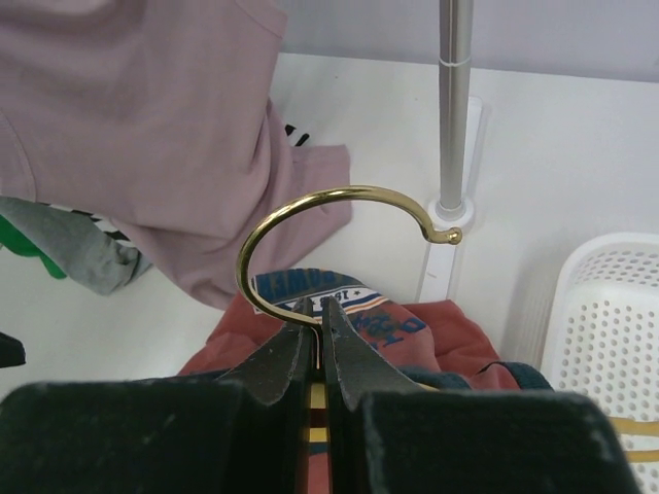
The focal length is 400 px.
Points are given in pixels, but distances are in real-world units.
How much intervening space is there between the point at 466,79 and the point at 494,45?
0.347m

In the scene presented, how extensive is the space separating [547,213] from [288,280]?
1.092 feet

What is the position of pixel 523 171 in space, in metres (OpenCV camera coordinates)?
(0.258, -0.105, 0.532)

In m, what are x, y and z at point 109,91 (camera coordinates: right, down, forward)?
(-0.206, -0.149, 0.374)

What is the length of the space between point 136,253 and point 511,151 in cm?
53.6

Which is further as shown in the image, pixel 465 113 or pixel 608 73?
pixel 608 73

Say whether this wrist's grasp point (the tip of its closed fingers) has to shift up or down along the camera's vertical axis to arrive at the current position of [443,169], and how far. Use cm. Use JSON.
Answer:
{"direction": "up", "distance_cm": 10.5}

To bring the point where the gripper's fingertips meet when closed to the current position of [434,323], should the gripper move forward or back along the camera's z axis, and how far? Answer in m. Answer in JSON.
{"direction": "forward", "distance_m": 0.289}

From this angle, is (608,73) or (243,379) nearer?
(243,379)

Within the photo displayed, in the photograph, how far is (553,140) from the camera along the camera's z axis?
544mm

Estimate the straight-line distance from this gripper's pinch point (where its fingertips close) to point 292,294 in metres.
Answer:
0.303

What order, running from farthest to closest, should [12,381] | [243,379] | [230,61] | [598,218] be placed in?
1. [12,381]
2. [598,218]
3. [230,61]
4. [243,379]

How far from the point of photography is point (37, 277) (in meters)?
0.603

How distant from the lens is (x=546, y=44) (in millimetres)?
562

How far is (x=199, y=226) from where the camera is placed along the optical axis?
1.542ft

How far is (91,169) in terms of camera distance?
0.379 metres

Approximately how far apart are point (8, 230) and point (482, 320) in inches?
24.11

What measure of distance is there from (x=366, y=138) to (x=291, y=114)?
0.134 metres

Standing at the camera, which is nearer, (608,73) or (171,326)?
(171,326)

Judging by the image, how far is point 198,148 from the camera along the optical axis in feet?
1.491

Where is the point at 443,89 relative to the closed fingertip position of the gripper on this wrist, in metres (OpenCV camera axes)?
(0.095, -0.150, 0.173)

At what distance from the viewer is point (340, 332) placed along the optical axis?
106mm

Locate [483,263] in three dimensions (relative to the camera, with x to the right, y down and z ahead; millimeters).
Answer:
(188, 17, 491)

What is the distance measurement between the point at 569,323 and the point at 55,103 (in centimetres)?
55.3

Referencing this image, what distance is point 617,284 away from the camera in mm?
442

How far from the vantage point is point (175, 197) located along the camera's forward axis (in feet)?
1.467

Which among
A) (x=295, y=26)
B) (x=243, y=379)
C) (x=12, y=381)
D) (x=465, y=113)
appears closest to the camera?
(x=243, y=379)
